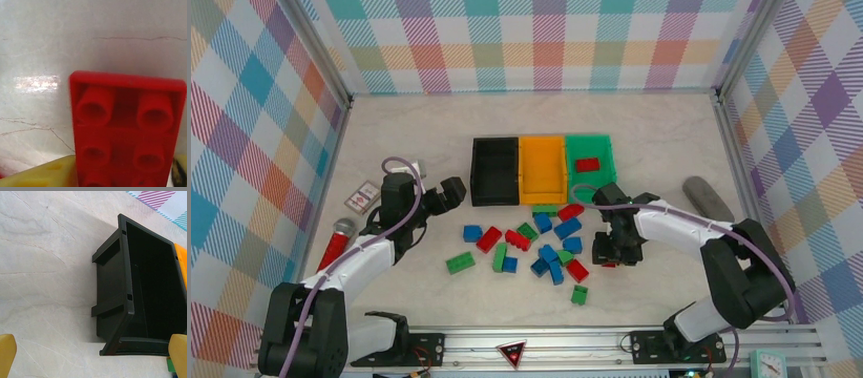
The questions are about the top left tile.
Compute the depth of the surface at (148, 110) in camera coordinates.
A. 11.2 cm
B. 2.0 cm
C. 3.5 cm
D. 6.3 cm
D

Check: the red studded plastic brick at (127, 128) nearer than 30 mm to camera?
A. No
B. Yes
A

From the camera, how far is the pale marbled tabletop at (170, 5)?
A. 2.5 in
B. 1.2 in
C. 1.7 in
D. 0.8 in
A

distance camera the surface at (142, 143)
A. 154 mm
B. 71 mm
B

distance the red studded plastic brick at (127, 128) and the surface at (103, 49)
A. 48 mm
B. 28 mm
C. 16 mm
B

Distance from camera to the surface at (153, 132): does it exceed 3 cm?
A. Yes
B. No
A

